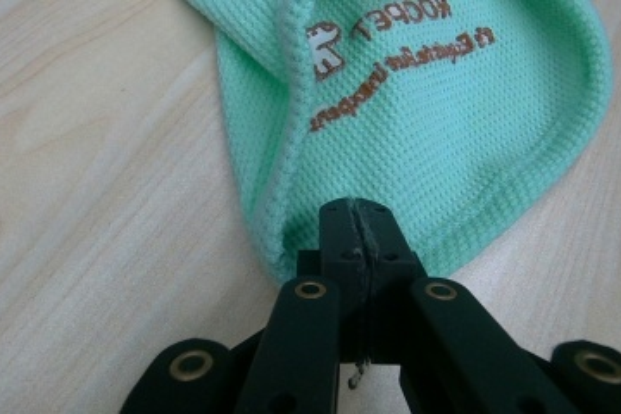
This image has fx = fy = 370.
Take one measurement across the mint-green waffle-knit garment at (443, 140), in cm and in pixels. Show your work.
True span ≈ 12.2 cm
Edges: (230, 140), (587, 140)
Span in the image = 587 − 230 = 357 px
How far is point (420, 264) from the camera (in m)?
0.08
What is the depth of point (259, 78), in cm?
10.9
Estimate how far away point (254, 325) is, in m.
0.10
